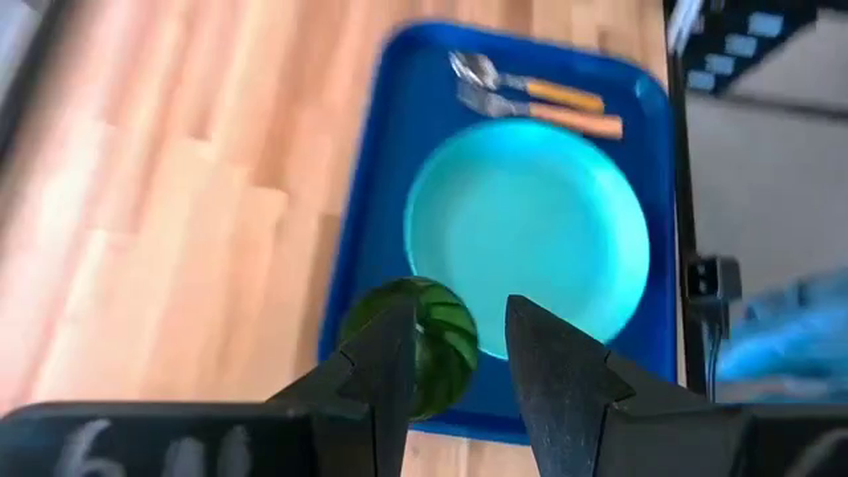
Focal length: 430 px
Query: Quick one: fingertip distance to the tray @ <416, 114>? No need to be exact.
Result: 43 centimetres.
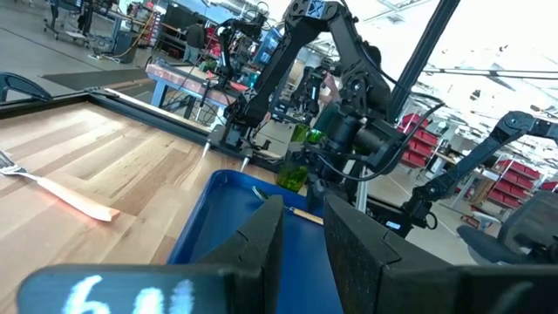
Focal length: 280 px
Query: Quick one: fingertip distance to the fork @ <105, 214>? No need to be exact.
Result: 33 centimetres.
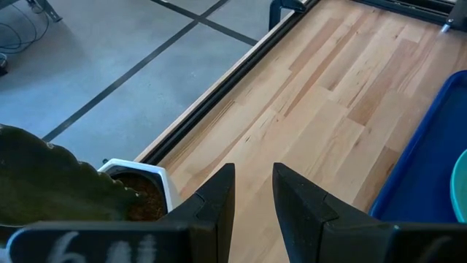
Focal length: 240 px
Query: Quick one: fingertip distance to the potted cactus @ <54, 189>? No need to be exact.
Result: 15 centimetres.
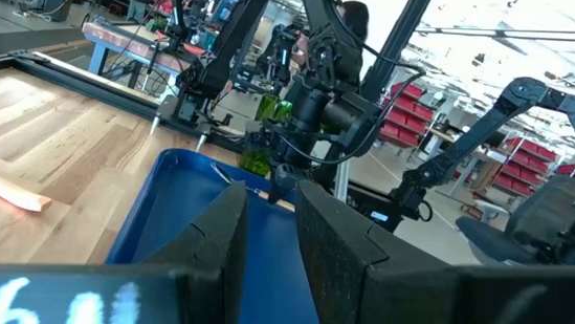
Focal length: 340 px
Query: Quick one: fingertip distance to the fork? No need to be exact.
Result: 33 centimetres.
